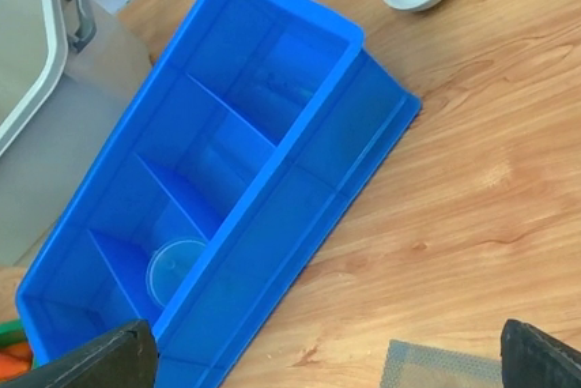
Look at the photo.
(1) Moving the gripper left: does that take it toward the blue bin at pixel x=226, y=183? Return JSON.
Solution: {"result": true}
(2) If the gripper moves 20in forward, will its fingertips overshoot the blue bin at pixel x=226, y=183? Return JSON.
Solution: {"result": true}
